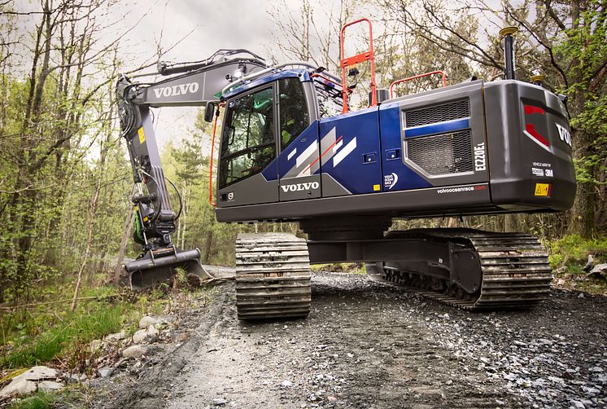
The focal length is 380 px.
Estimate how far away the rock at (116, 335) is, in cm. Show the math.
Edge pixels: (104, 339), (126, 332)
Real size ≈ 26.4 cm
Size in pixels = √((126 - 104)² + (339 - 332)²) = 23 px
Depth = focal length · real size / size in pixels = 380 · 26.4 / 23 = 436.2 cm
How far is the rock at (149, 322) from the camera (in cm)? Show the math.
Edge pixels: (138, 325), (162, 318)
Real size ≈ 30.0 cm
Size in pixels = √((162 - 138)² + (325 - 318)²) = 25 px
Depth = focal length · real size / size in pixels = 380 · 30.0 / 25 = 456.0 cm
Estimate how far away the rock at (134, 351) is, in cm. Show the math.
Edge pixels: (122, 351), (147, 350)
Real size ≈ 21.6 cm
Size in pixels = √((147 - 122)² + (351 - 350)²) = 25 px
Depth = focal length · real size / size in pixels = 380 · 21.6 / 25 = 328.3 cm
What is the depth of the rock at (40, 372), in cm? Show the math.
Edge pixels: (17, 376), (58, 372)
Real size ≈ 33.8 cm
Size in pixels = √((58 - 17)² + (376 - 372)²) = 41 px
Depth = focal length · real size / size in pixels = 380 · 33.8 / 41 = 313.3 cm
